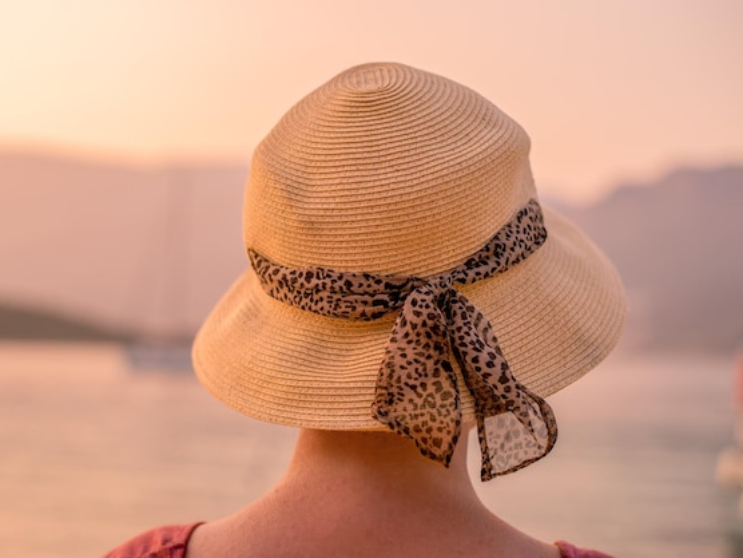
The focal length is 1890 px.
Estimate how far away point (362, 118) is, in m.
1.24
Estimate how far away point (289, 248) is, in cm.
125.2
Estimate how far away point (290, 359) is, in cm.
123.8
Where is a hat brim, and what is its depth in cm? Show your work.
Position in the image: (349, 353)
Endpoints: (197, 374), (622, 297)
Size in the image = √((622 - 197)² + (374 - 297)²) = 432 px
True size ≈ 28.3 cm
Distance from the camera = focal length × true size / size in the image = 1890 × 28.3 / 432 = 123.8 cm
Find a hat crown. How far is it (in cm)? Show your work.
Position in the image: (385, 175)
Endpoints: (246, 197), (527, 151)
Size in the image = √((527 - 246)² + (197 - 151)²) = 285 px
True size ≈ 18.5 cm
Distance from the camera = focal length × true size / size in the image = 1890 × 18.5 / 285 = 122.7 cm
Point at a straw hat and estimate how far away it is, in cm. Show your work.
Position in the image: (394, 220)
Endpoints: (206, 320), (559, 216)
Size in the image = √((559 - 206)² + (320 - 216)²) = 368 px
True size ≈ 24.0 cm
Distance from the camera = focal length × true size / size in the image = 1890 × 24.0 / 368 = 123.3 cm
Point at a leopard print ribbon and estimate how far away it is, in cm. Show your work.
Position in the image: (433, 347)
Endpoints: (249, 250), (551, 448)
Size in the image = √((551 - 249)² + (448 - 250)²) = 361 px
True size ≈ 22.7 cm
Distance from the camera = focal length × true size / size in the image = 1890 × 22.7 / 361 = 118.8 cm
